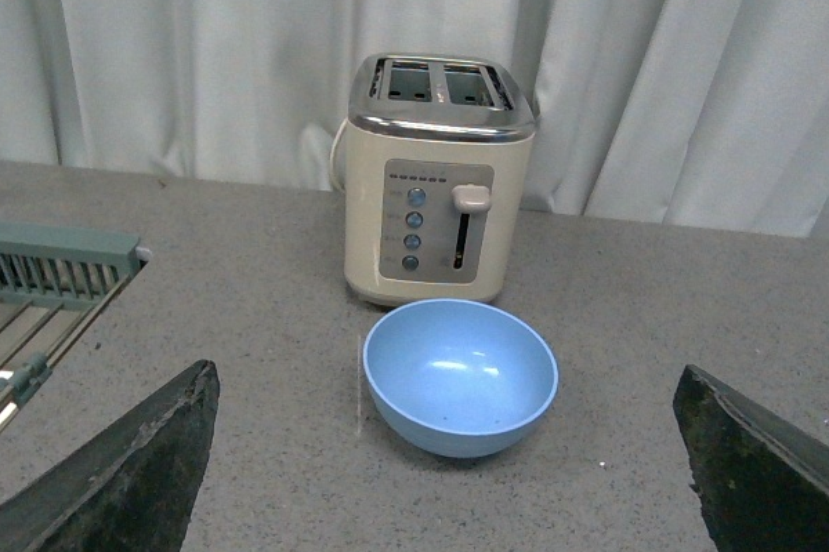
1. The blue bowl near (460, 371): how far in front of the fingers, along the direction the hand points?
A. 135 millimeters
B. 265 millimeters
B. 265 millimeters
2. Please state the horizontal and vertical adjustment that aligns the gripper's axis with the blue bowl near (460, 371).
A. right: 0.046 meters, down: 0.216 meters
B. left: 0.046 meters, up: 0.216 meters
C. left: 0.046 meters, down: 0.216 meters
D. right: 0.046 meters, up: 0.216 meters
A. right: 0.046 meters, down: 0.216 meters
